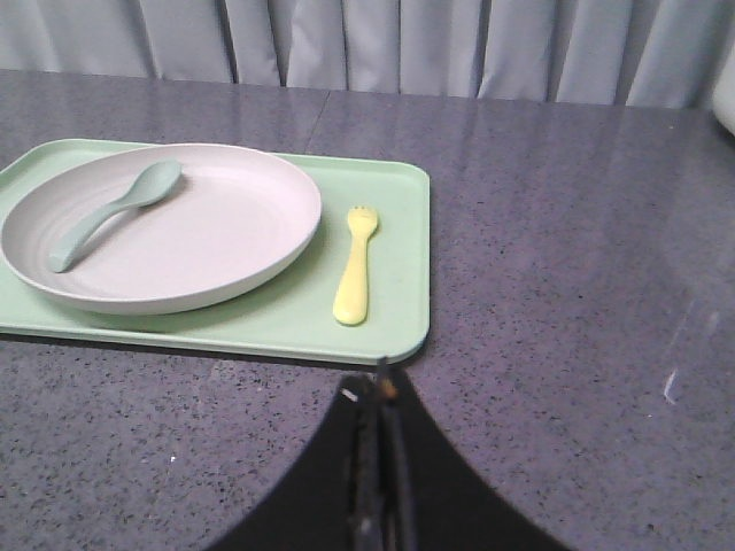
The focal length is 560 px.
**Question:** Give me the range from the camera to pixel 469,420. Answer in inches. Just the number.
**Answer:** 12.2

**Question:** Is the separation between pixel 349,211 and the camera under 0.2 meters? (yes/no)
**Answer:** No

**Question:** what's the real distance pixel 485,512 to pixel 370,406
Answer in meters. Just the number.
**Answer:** 0.032

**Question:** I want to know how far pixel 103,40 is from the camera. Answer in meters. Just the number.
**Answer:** 0.752

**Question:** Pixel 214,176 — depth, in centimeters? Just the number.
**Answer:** 51.7

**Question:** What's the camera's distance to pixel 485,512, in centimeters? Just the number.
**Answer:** 6.8

